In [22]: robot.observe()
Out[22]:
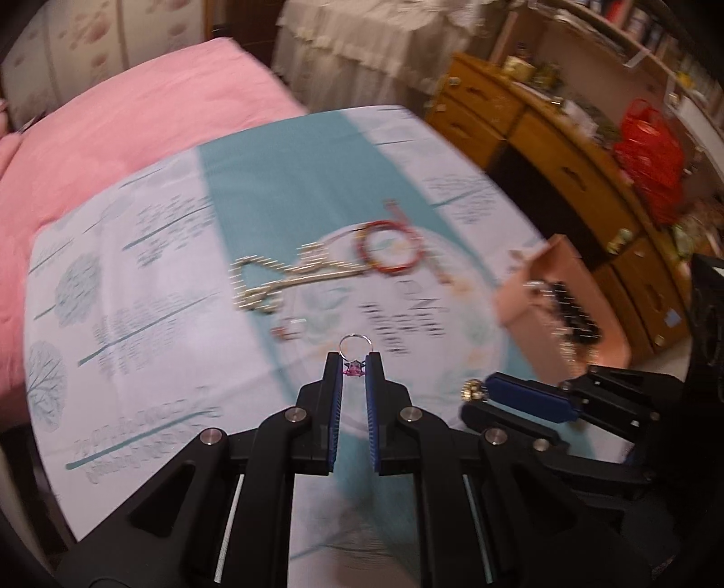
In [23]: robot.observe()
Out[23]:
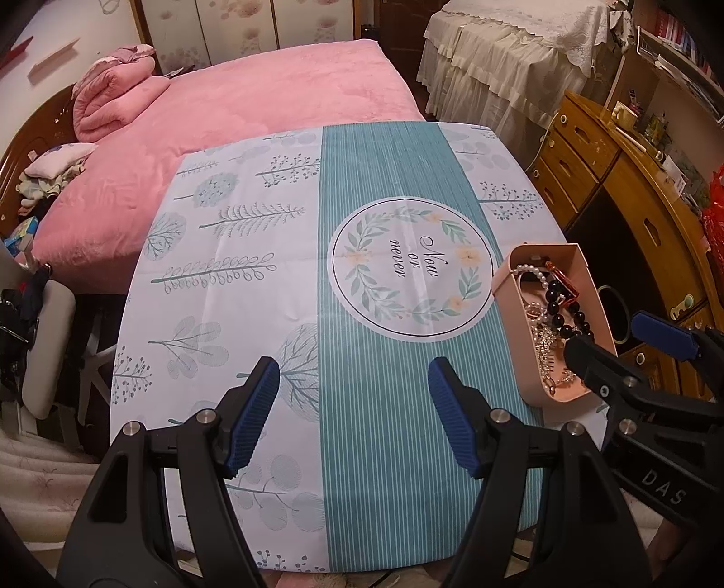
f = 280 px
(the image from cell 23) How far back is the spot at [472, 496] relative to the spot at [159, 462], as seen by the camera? approximately 13.1 cm
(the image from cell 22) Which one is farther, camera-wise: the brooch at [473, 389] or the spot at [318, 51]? the spot at [318, 51]
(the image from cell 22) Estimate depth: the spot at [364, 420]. approximately 18.7 cm
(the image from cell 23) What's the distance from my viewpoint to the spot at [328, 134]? approximately 46.7 cm
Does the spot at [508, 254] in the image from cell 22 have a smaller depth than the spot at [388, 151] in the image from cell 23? yes
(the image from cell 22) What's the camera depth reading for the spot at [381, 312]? approximately 23.2 cm
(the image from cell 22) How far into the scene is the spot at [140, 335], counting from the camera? approximately 18.2 cm
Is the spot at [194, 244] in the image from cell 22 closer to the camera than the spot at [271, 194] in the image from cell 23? yes
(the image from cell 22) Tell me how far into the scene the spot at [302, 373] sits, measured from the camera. approximately 19.6 cm
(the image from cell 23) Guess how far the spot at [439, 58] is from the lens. approximately 137.8 cm
